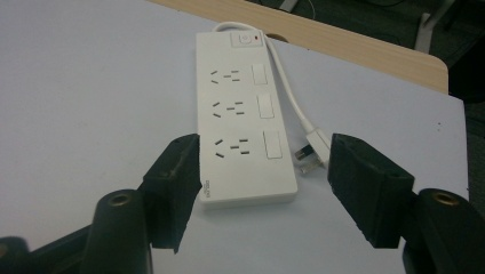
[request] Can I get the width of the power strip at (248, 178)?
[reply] That'd be about 8.2 cm.
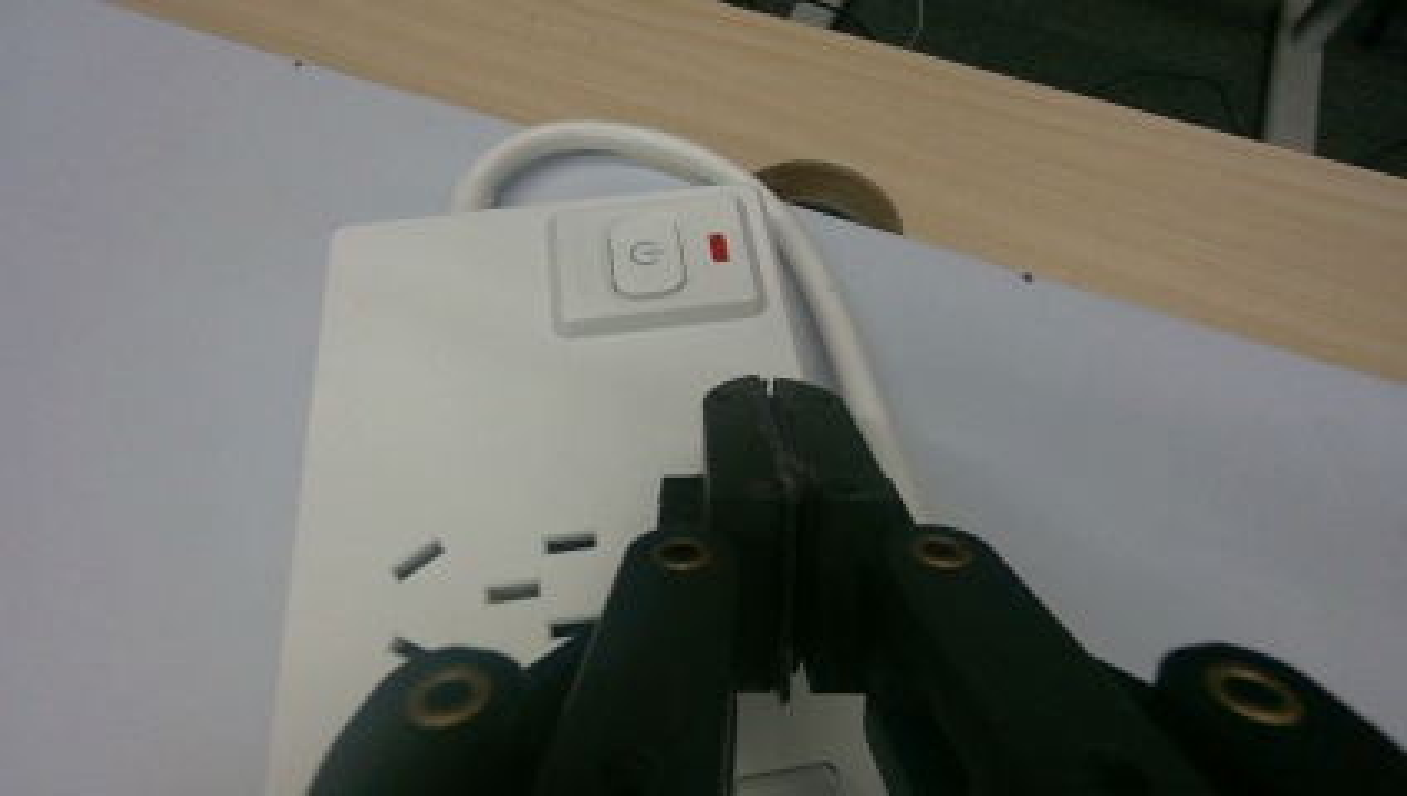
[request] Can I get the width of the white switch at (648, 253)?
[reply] That'd be about 1.3 cm.
